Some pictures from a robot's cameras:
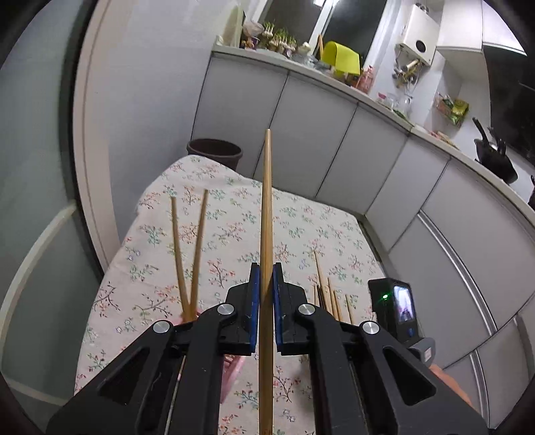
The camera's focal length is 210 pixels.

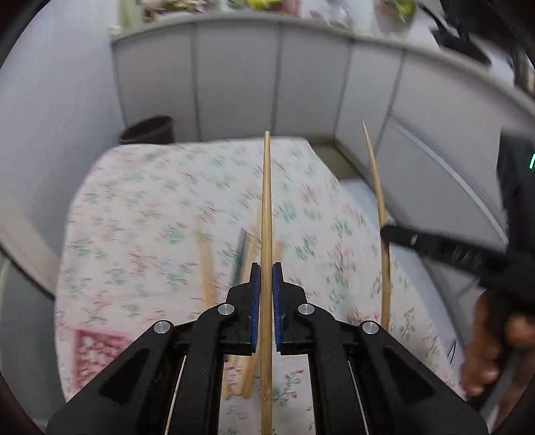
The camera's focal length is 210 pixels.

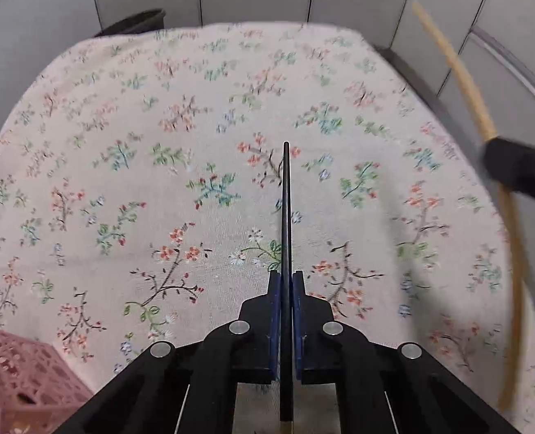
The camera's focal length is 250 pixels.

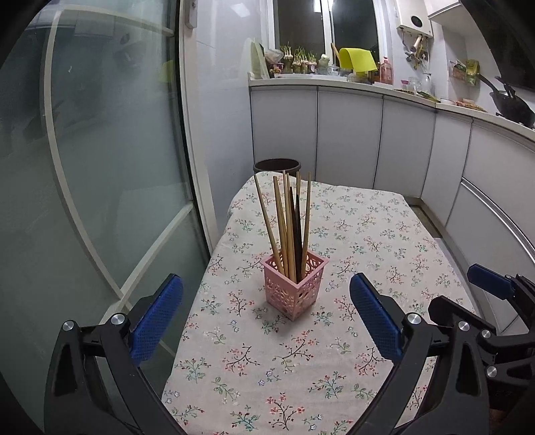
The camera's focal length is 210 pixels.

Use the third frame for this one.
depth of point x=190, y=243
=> approximately 173 mm
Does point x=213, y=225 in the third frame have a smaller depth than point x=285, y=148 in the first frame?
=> yes
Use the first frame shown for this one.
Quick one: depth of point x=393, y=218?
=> approximately 1038 mm
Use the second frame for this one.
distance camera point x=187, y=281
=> approximately 275 mm
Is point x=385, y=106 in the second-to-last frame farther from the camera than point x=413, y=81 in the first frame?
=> no
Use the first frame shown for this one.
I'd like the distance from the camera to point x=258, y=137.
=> approximately 1033 mm
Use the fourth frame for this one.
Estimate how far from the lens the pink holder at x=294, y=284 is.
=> approximately 272 mm
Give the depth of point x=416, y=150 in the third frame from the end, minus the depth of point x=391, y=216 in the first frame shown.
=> -440 mm
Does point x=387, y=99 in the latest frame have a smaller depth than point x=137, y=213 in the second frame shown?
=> no
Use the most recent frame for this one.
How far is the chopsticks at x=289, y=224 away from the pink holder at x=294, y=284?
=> approximately 104 mm
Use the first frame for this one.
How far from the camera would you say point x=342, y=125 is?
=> approximately 981 mm
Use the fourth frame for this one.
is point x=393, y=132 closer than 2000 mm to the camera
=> yes
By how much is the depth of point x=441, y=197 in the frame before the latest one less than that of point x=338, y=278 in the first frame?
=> 239 mm
